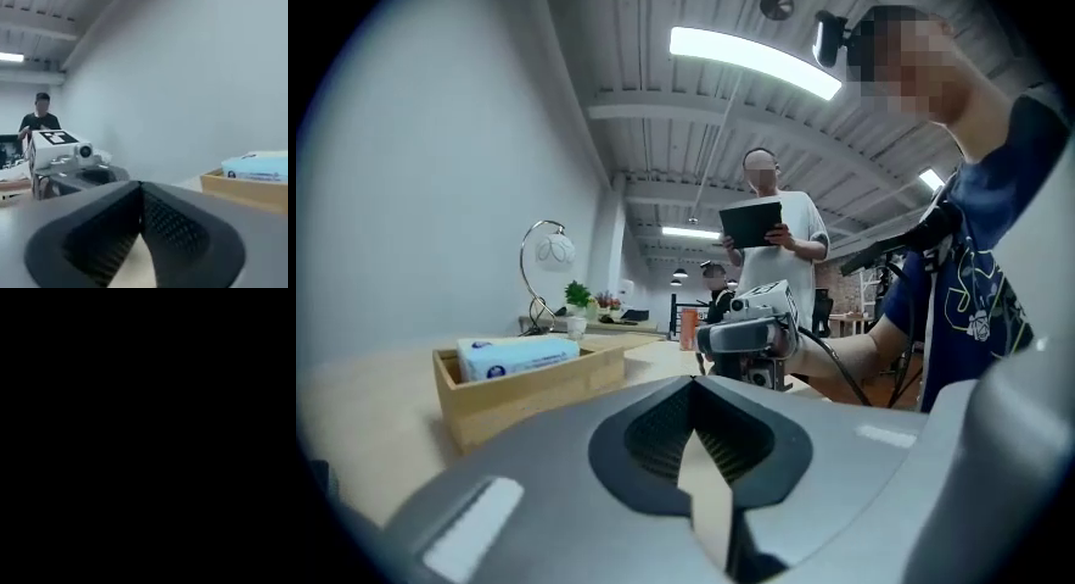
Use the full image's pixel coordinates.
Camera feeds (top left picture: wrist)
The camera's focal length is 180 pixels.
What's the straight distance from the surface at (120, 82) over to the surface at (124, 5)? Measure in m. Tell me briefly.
That's roughly 1.04 meters.
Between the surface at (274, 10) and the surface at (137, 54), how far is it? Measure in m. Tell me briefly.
I'd say 1.40 meters.
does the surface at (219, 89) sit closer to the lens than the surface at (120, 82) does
yes
